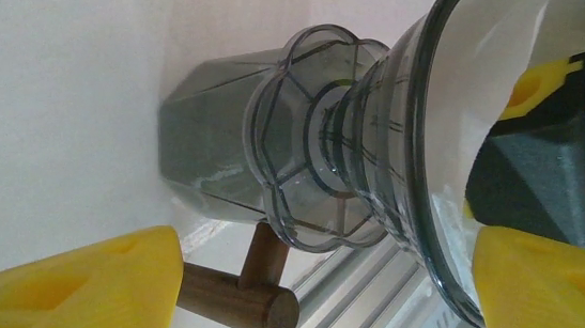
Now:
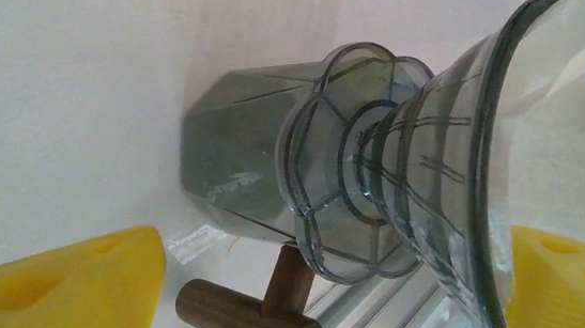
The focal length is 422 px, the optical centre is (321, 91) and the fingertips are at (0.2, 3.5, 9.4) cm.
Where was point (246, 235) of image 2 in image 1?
[227, 219]
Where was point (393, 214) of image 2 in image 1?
[352, 182]
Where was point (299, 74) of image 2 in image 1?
[269, 58]
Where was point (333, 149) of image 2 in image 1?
[299, 125]
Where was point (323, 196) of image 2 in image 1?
[290, 169]
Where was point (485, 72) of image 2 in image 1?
[418, 41]
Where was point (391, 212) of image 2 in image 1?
[351, 180]
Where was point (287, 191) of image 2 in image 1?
[255, 167]
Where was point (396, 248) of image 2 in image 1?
[364, 221]
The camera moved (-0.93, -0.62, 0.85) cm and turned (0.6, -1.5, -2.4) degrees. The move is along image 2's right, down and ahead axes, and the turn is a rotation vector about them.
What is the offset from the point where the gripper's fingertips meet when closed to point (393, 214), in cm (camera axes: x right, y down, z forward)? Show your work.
Match in image 1: (352, 182)
Lens distortion: small
Without the rotation = (352, 182) rotated by (-0.6, 1.5, 2.4) degrees = (359, 188)
Shift in x = 359 − 393 = -34 px
Pixels from centre = 359 − 321 = 38 px
Depth = (focal length × move right − pixels from centre × move ahead) ÷ shift = (422 × (-0.93) − 38 × 0.85) ÷ (-34) = (-392.46 − 32.3) ÷ (-34) = -424.76 ÷ (-34) = 12.5 cm
Right of the camera = (x − centre x) × depth ÷ focal length = (393 − 321) × 12.5 ÷ 422 = 2.1 cm
Down from the camera = (y − centre y) × depth ÷ focal length = (214 − 91) × 12.5 ÷ 422 = 3.6 cm
From the fingertips = (right, down, depth) − fingertips = (2.1, 3.6, 12.5) − (0.2, 3.5, 9.4) = (1.9, 0.1, 3.1) cm
Would the fingertips close on that exact spot? no
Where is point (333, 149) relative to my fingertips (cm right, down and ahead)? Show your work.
Match in image 1: (299, 125)
Lens distortion: small
Without the rotation = (299, 125) rotated by (-0.6, 1.5, 2.4) degrees = (309, 129)
Shift in x = 309 − 333 = -24 px
Pixels from centre = 309 − 321 = -12 px
Depth = (focal length × move right − pixels from centre × move ahead) ÷ shift = (422 × (-0.93) − (-12) × 0.85) ÷ (-24) = (-392.46 − (-10.2)) ÷ (-24) = -382.26 ÷ (-24) = 15.9 cm
Right of the camera = (x − centre x) × depth ÷ focal length = (333 − 321) × 15.9 ÷ 422 = 0.5 cm
Down from the camera = (y − centre y) × depth ÷ focal length = (149 − 91) × 15.9 ÷ 422 = 2.2 cm
From the fingertips = (right, down, depth) − fingertips = (0.5, 2.2, 15.9) − (0.2, 3.5, 9.4) = (0.3, -1.3, 6.5) cm
Would the fingertips close on that exact spot? no
